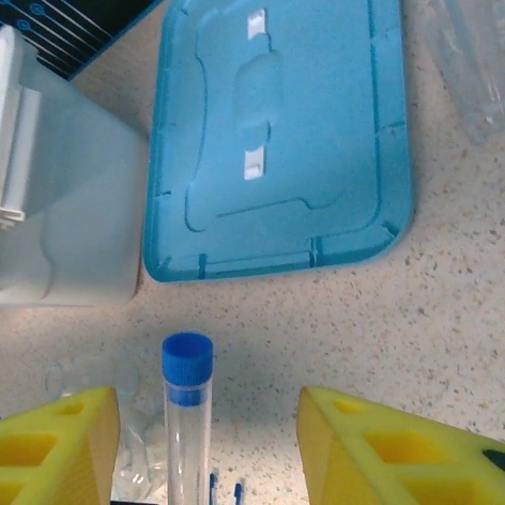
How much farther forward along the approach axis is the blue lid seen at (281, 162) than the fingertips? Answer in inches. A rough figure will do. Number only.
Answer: 10
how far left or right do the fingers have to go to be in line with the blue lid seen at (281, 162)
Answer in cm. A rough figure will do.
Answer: 6 to the right
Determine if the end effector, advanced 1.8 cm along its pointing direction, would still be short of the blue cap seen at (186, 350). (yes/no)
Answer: yes
